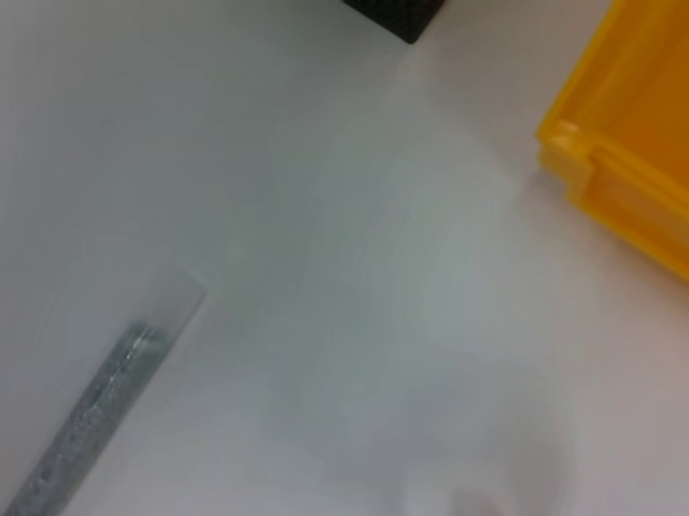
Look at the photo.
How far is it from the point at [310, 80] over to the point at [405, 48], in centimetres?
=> About 3.6 centimetres
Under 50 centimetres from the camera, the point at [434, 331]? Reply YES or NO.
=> YES
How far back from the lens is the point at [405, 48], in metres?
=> About 0.236 metres
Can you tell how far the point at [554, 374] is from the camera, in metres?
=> About 0.212 metres
